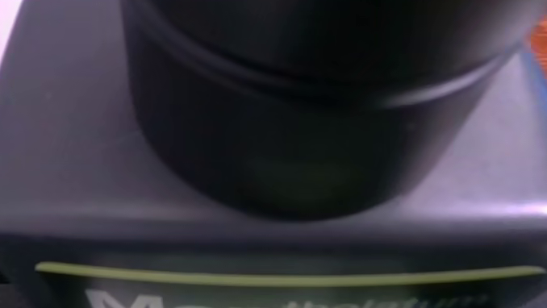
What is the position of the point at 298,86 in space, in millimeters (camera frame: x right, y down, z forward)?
(3, -8, 59)

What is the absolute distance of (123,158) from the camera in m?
0.078

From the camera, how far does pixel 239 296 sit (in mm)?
88

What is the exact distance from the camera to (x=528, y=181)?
84 mm

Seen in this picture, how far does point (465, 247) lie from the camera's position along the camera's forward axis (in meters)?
0.081

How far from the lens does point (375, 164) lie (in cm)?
7.1

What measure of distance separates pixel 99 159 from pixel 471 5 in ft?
0.177

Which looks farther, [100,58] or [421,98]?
[100,58]

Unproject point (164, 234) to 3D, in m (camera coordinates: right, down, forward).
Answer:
(-0.016, 0.012, 0.074)

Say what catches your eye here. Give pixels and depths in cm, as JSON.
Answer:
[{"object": "black Mentholatum Men bottle", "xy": [276, 250], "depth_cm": 7.7}]

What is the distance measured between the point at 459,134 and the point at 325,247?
2.9 centimetres

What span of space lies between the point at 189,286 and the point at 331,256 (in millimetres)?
24

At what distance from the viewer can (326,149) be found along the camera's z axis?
66mm

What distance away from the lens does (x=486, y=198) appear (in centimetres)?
8.2

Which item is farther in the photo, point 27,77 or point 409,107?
point 27,77

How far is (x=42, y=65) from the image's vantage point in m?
0.088

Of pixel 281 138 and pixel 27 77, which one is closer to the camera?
pixel 281 138

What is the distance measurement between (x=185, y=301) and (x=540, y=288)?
5.9 centimetres
